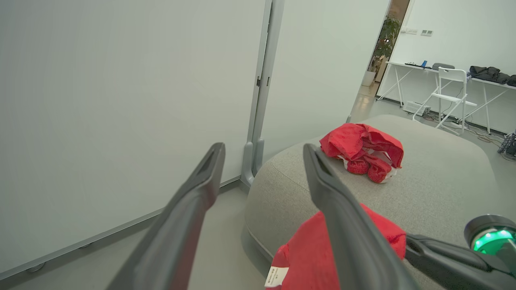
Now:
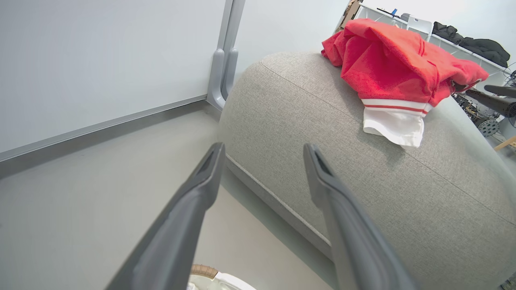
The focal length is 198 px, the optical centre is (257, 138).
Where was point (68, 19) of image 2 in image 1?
[151, 148]
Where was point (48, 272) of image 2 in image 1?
out of view
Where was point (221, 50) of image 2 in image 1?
[250, 143]
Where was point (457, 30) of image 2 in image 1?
[499, 70]
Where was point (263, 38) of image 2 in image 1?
[284, 125]
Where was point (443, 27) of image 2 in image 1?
[482, 69]
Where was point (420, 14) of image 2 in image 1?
[456, 60]
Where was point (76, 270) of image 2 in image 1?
out of view
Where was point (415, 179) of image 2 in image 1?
hidden
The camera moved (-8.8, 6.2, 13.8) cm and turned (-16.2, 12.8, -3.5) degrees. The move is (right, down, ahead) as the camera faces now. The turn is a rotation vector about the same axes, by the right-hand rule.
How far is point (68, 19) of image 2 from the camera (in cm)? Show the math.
Match in image 1: (151, 148)
Lens distortion: too large to triangulate
Depth ≈ 29.9 cm
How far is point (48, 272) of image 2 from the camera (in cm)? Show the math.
Match in image 1: out of view, so can't triangulate
Depth ≈ 28.9 cm
